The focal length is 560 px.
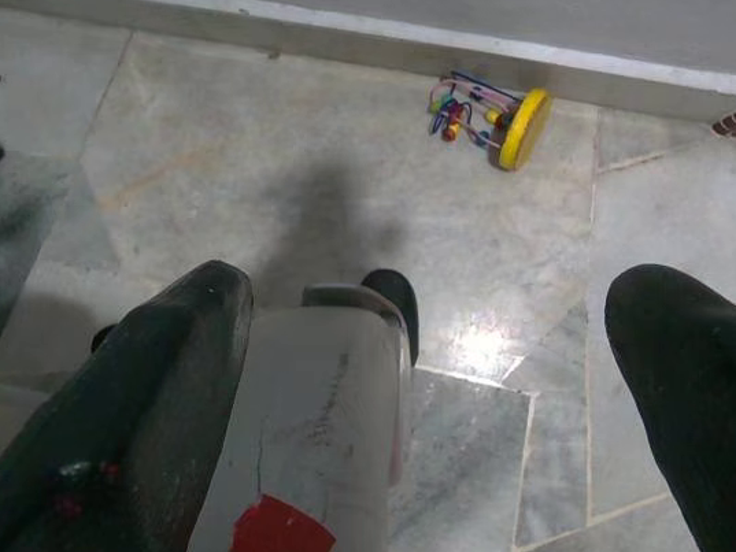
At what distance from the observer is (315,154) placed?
0.635 metres

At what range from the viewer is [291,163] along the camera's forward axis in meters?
0.639

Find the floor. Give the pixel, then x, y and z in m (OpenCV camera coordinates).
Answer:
(300,180), at (-0.077, -0.110, 0.637)

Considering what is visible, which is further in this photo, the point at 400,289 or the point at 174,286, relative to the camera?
the point at 400,289

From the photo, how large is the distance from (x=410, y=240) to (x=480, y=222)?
3.16 inches

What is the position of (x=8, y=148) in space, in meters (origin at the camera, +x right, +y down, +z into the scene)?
(-0.434, -0.154, 0.675)

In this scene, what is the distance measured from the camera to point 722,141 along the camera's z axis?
59.4cm

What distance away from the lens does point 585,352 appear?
1.978 feet

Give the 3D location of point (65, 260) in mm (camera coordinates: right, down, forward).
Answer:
(-358, -18, 665)

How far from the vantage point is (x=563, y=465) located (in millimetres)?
603

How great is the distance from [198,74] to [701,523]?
2.243 ft

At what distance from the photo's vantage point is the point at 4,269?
2.206ft

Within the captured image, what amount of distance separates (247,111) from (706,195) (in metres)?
0.523

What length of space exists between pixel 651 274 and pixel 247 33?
605 millimetres

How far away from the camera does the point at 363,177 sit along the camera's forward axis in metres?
0.629

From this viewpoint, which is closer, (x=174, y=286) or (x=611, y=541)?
(x=174, y=286)

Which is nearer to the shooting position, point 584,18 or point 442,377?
point 584,18

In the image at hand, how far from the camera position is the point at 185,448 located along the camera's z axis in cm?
7.2
